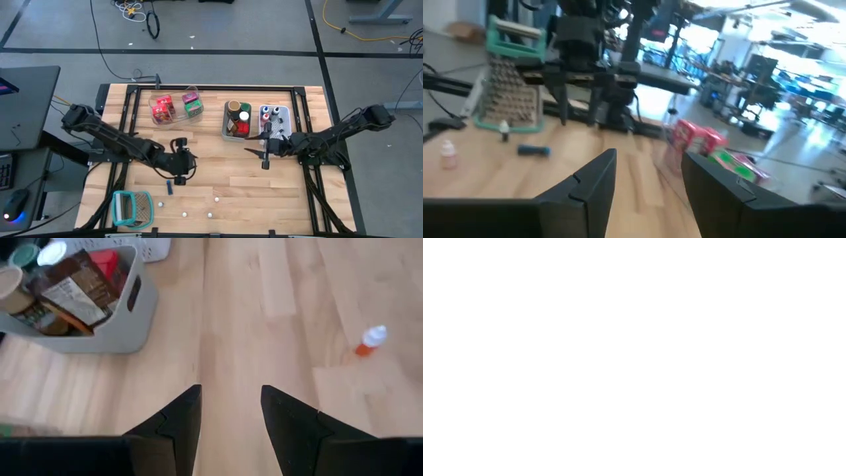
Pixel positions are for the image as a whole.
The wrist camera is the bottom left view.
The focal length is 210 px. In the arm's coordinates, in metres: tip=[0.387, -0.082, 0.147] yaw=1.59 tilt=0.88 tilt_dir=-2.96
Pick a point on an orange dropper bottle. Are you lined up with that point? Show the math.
Orange dropper bottle: at (369, 344)
Going straight down, the gripper lands at: (251, 441)
Gap right in the image ≈ 0.139 m
Gap up in the image ≈ 0.089 m
Image right, in the arm's axes = (cos(yaw), sin(yaw)) = (cos(1.59), sin(1.59)) = (-0.019, 1.000)
Image up, in the arm's axes = (-sin(yaw), cos(yaw)) = (-1.000, -0.019)
Move = gap right · image right + gap up · image up = 0.139 · (-0.019, 1.000) + 0.089 · (-1.000, -0.019) = (-0.092, 0.137) m
New position = tip + move = (0.387, -0.082) + (-0.092, 0.137) = (0.295, 0.055) m
Length of the move = √((-0.092)² + 0.137²) = 0.165 m
Lined up (within 0.02 m)? 0.165 ≥ 0.02, so no
